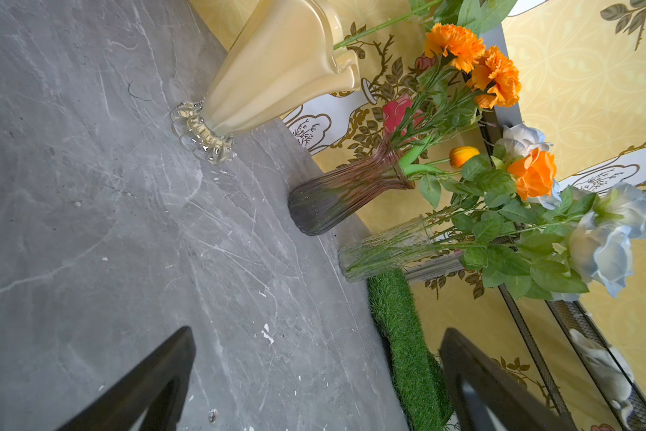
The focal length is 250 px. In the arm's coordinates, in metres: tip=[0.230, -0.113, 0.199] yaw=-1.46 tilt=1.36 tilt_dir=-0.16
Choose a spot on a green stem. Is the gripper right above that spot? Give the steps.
Green stem: at (435, 1)
Spot straight below the gripper: (98, 395)
Error right in the image ≈ 0.083 m
Error up in the image ≈ 0.400 m
Image right, in the arm's axes = (cos(yaw), sin(yaw)) = (cos(-1.46), sin(-1.46)) = (0.111, -0.994)
Image up, in the arm's axes = (-sin(yaw), cos(yaw)) = (0.994, 0.111)
Move = error right · image right + error up · image up = 0.083 · (0.111, -0.994) + 0.400 · (0.994, 0.111) = (0.407, -0.038) m
New position = tip + move = (0.230, -0.113) + (0.407, -0.038) = (0.637, -0.151) m
Distance to move = √(0.407² + (-0.038)²) = 0.409 m
Lined up (within 0.02 m)? 0.409 ≥ 0.02, so no
